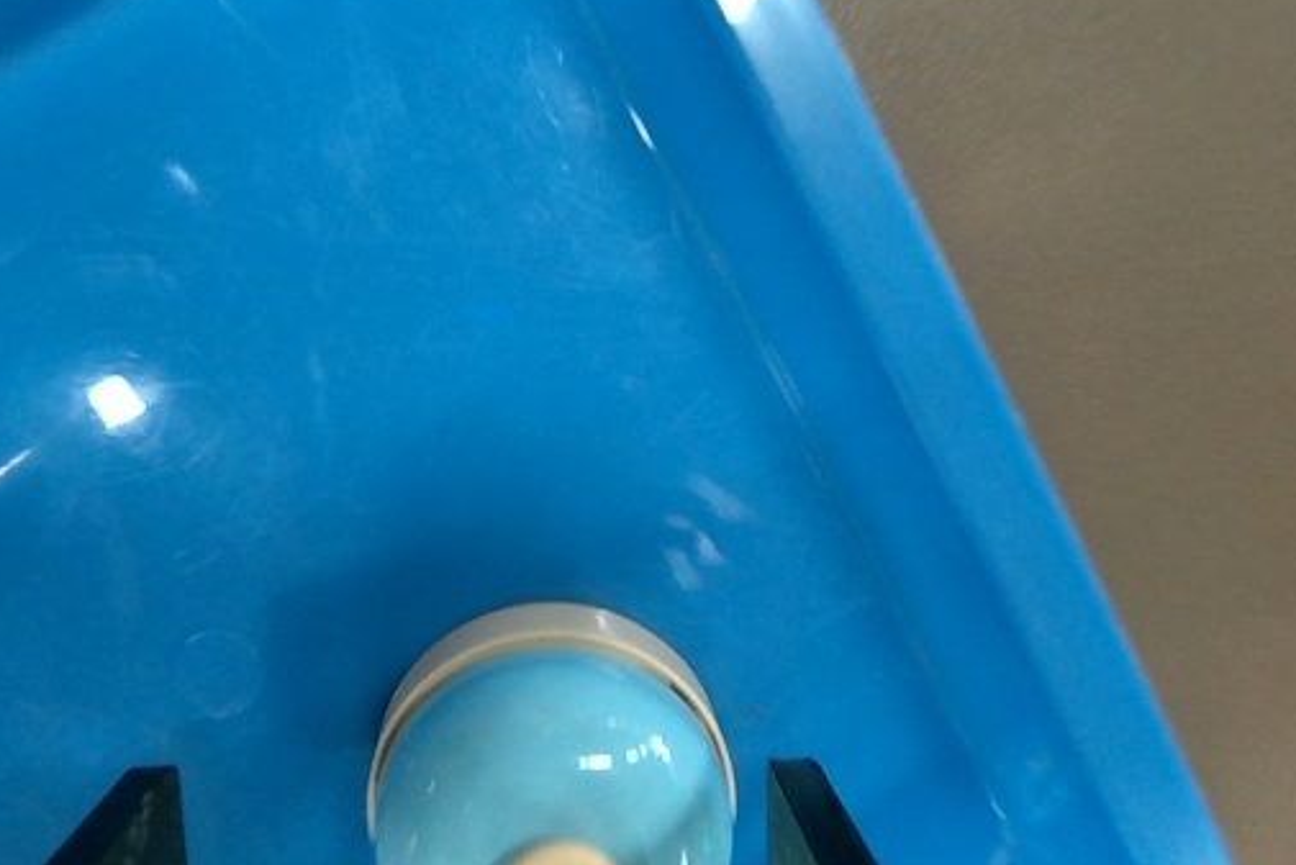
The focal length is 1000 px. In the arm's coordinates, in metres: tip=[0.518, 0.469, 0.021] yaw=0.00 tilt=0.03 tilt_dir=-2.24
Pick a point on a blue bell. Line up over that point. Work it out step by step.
Blue bell: pixel (553, 794)
Where the gripper would land: (474, 781)
Gap right in the picture ≈ 0.013 m
Gap up in the picture ≈ 0.007 m
Picture right, in the arm's axes = (cos(yaw), sin(yaw)) = (cos(0.00), sin(0.00)) = (1.000, 0.000)
Picture up, in the arm's axes = (-sin(yaw), cos(yaw)) = (0.000, 1.000)
Move = gap right × picture right + gap up × picture up = 0.013 × (1.000, 0.000) + 0.007 × (0.000, 1.000) = (0.013, 0.007) m
Target = tip + move = (0.518, 0.469) + (0.013, 0.007) = (0.531, 0.476) m
Length of the move = √(0.013² + 0.007²) = 0.015 m
Lined up before moving (within 0.02 m)? 0.015 < 0.02, so yes
